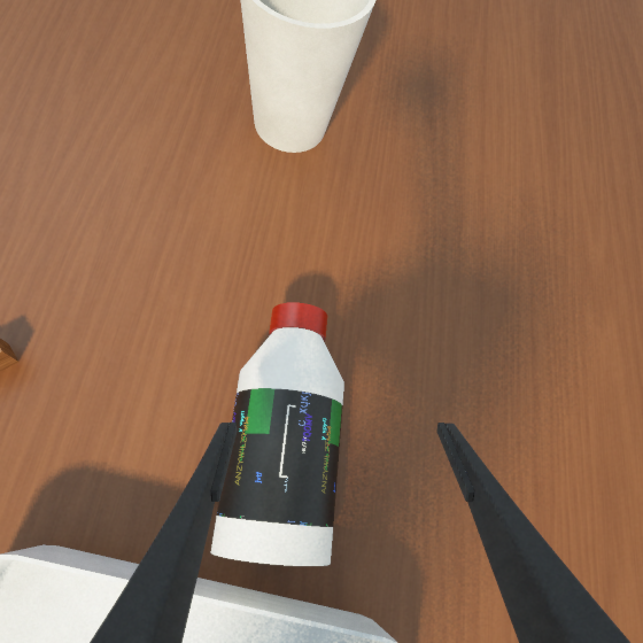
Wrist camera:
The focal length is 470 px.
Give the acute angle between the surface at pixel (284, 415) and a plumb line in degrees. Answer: 82
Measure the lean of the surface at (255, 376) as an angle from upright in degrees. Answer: 45
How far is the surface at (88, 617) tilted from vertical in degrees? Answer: 90
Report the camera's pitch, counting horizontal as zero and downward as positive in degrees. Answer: 67
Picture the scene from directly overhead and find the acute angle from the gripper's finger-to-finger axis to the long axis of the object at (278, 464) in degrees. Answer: 85
